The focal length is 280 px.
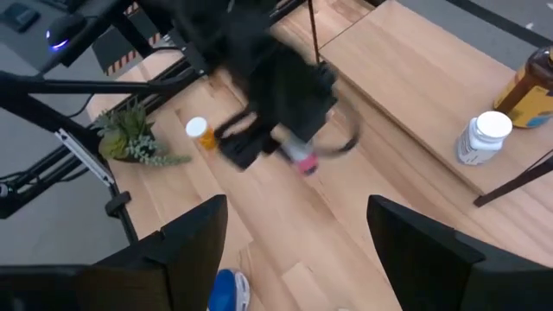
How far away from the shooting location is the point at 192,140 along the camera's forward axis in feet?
2.07

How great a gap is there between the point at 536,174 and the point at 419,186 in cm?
18.5

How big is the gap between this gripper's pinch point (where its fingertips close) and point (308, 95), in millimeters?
205

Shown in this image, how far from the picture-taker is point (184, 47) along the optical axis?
28.51 inches

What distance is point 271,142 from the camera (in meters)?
0.36

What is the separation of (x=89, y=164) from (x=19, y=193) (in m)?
0.23

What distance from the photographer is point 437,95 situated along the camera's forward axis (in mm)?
486

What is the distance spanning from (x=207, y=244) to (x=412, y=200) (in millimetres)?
463

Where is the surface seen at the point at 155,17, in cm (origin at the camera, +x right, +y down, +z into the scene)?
(-40.5, -47.8, 96.0)

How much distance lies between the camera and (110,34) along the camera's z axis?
2392mm

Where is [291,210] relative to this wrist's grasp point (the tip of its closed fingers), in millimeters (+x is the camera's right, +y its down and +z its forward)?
(22, 79, 403)

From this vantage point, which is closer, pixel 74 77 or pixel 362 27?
pixel 362 27

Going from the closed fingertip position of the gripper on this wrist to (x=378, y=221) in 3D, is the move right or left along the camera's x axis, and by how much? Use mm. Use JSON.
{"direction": "right", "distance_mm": 26}

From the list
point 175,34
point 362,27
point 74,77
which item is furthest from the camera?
point 74,77

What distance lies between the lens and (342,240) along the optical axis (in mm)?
471

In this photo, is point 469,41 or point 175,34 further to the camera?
point 469,41

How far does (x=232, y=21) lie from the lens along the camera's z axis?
0.824 ft

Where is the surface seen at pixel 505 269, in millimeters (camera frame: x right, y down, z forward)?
(45, 22, 54)

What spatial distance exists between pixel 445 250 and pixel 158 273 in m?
0.06

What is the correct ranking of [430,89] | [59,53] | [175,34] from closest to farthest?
[430,89] → [175,34] → [59,53]

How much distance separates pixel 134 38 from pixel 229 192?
1.33 meters

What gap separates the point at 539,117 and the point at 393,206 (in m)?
0.45

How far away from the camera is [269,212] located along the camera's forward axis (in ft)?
1.71

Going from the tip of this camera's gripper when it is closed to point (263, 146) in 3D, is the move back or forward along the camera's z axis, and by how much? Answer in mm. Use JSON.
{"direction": "forward", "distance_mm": 247}

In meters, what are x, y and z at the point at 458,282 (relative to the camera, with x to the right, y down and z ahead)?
(0.041, 0.028, 0.062)

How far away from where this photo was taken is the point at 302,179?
531 millimetres

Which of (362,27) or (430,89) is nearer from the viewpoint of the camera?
(430,89)
